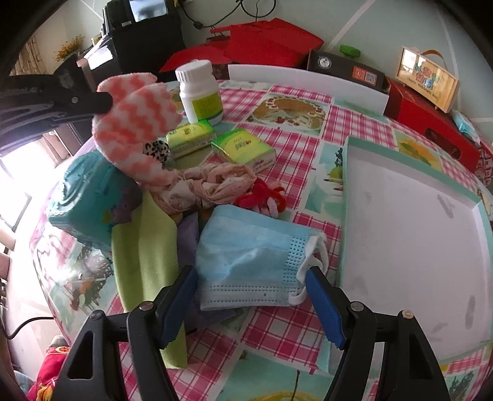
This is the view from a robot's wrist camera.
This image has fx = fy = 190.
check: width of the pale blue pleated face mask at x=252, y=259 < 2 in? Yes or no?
no
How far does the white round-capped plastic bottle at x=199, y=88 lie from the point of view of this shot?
Roughly 20.4 cm.
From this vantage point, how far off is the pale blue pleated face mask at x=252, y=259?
Approximately 11.6 cm.
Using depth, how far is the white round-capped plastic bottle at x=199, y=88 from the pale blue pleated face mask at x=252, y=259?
Somewhere around 22.8 cm.
